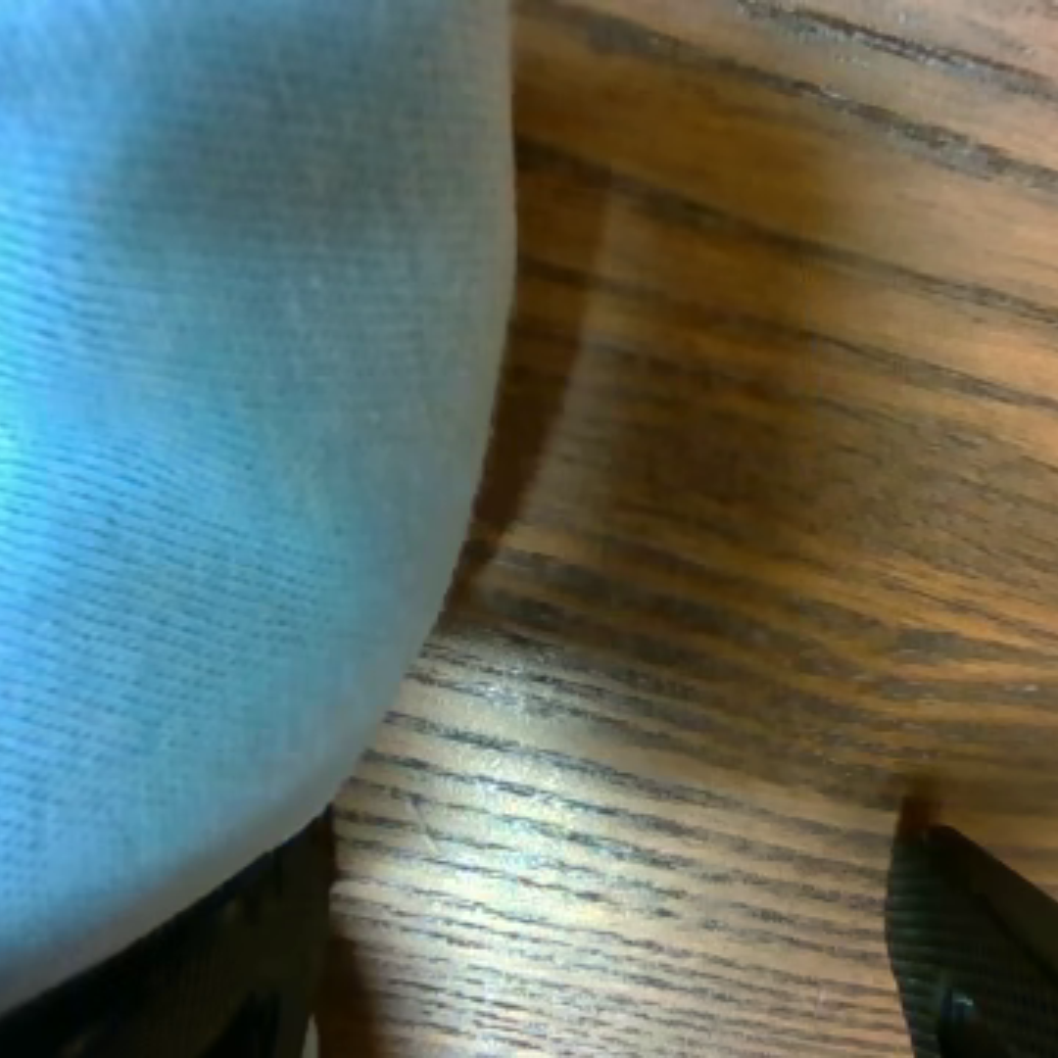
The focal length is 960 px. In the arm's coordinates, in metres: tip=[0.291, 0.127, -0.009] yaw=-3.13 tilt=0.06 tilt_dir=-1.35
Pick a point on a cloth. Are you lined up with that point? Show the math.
Cloth: pixel (92, 236)
Where the gripper would land: (601, 853)
Offset right in the image ≈ -0.030 m
Offset up in the image ≈ 0.062 m
Image right, in the arm's axes = (cos(yaw), sin(yaw)) = (cos(-3.13), sin(-3.13)) = (-1.000, -0.012)
Image up, in the arm's axes = (-sin(yaw), cos(yaw)) = (0.012, -1.000)
Move = offset right × image right + offset up × image up = -0.030 × (-1.000, -0.012) + 0.062 × (0.012, -1.000) = (0.031, -0.062) m
New position = tip + move = (0.291, 0.127) + (0.031, -0.062) = (0.322, 0.065) m
Distance to move = √(0.031² + (-0.062)²) = 0.069 m
Lined up (within 0.02 m)? 0.069 ≥ 0.02, so no
